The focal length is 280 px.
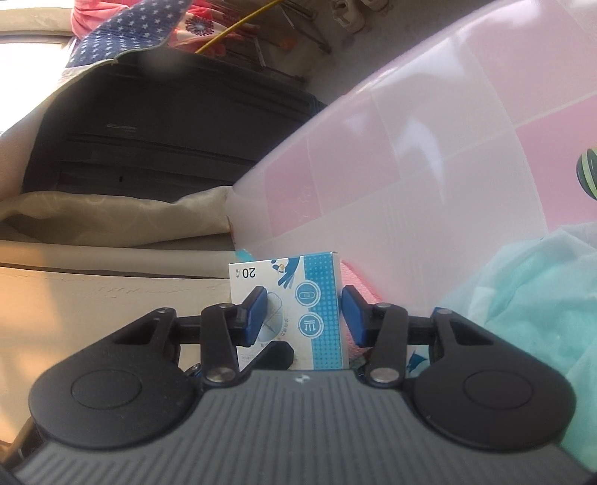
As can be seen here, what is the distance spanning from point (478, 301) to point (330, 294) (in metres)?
0.112

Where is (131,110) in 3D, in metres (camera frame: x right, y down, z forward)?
(-0.318, -0.217, 0.410)

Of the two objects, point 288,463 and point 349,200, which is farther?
point 349,200

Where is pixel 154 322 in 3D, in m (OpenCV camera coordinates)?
(-0.048, 0.030, 0.076)

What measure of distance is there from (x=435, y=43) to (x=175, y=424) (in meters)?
0.276

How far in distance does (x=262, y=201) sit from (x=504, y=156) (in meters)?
0.306

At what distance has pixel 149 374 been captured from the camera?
51 millimetres

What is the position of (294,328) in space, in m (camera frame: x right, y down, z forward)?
(-0.005, 0.049, 0.130)

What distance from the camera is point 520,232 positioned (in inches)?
5.43

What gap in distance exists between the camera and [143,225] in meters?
0.337

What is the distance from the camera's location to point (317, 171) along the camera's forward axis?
0.969ft

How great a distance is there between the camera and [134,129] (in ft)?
1.351

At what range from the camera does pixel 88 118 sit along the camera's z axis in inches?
13.84

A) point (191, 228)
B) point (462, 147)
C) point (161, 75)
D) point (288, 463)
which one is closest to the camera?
point (288, 463)

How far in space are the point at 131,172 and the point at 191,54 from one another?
1.044ft

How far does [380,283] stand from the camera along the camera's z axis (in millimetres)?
229

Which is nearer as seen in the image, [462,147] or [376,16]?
[462,147]

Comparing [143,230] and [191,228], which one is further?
[191,228]

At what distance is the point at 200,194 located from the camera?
438 millimetres

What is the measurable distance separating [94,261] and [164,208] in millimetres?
129

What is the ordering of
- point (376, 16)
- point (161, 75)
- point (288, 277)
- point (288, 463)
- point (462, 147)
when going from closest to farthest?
point (288, 463)
point (288, 277)
point (462, 147)
point (161, 75)
point (376, 16)

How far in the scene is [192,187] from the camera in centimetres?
47.0

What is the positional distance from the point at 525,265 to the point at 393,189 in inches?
4.84
